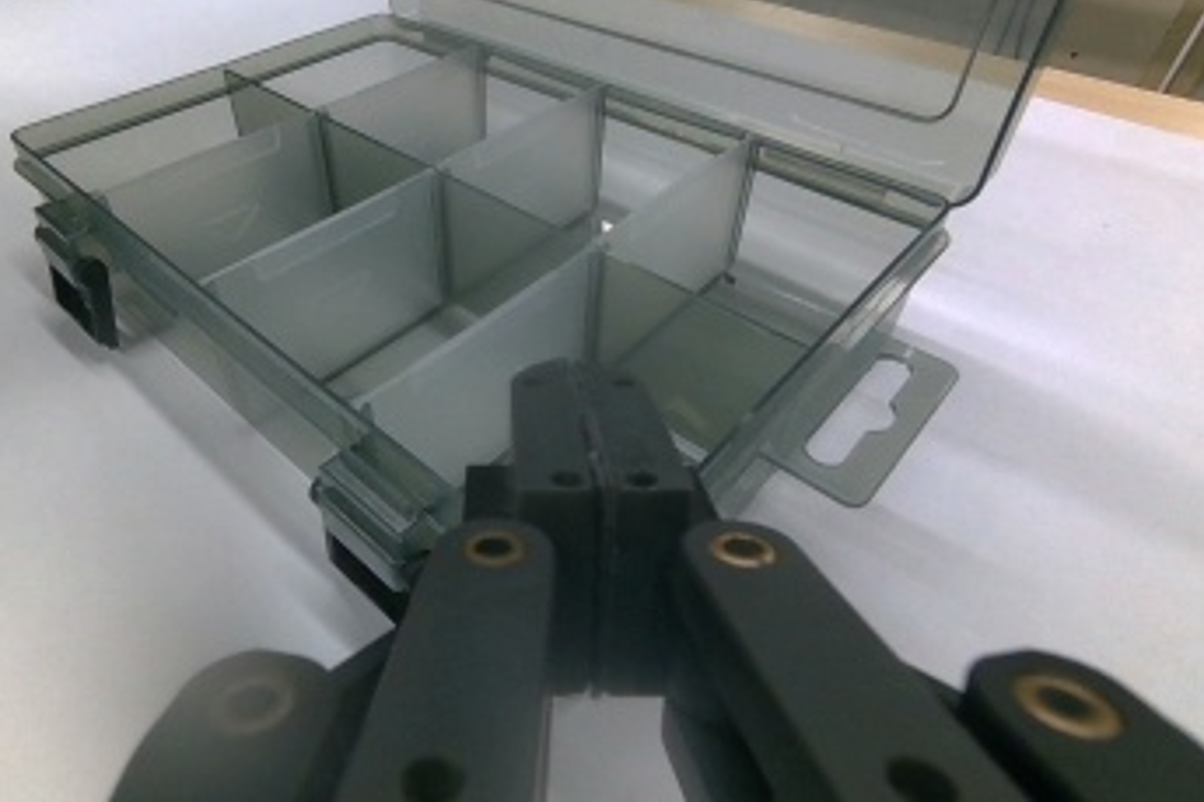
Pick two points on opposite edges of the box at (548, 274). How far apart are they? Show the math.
Actual size ≈ 19.7 cm
Opposite edges: (54, 274), (918, 274)
Size in pixels = 918 - 54 = 864 px
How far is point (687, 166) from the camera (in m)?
0.206
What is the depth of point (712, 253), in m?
0.200
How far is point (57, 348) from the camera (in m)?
0.198
